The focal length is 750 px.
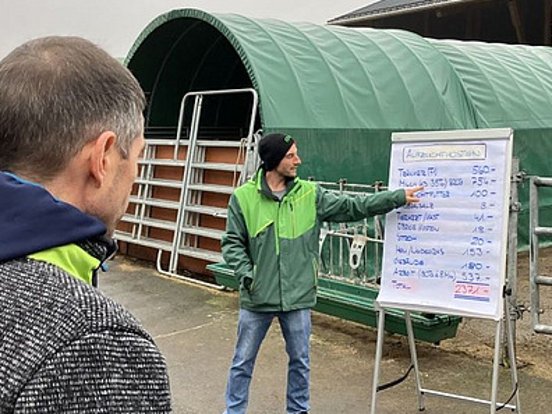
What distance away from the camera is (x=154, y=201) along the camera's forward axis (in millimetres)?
10614

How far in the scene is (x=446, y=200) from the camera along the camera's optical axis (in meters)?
4.48

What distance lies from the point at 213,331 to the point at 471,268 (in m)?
3.38

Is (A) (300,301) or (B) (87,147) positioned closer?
(B) (87,147)

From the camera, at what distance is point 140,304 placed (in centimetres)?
829

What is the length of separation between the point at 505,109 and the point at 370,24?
1105 centimetres

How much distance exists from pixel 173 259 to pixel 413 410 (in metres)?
5.30

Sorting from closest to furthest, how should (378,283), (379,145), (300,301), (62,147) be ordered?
(62,147), (300,301), (378,283), (379,145)

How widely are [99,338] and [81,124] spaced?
359mm

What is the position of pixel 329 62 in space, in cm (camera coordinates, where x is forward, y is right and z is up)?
(971, 70, 189)

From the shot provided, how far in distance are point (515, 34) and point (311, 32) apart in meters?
11.7

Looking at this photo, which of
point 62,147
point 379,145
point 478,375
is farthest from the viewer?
point 379,145

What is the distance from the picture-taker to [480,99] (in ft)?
36.0

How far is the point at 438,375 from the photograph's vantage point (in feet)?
18.9

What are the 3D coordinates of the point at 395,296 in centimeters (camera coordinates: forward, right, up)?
(465, 74, -56)

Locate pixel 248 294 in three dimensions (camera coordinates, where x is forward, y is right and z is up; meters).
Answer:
(4.60, -0.17, -0.54)

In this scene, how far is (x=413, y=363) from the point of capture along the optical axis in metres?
4.93

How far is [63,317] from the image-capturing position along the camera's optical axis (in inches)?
39.6

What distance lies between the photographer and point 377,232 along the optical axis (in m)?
6.72

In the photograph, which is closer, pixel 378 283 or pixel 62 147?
pixel 62 147

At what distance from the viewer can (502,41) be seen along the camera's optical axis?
66.5 feet

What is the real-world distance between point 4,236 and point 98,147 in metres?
0.21

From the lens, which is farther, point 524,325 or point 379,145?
point 379,145
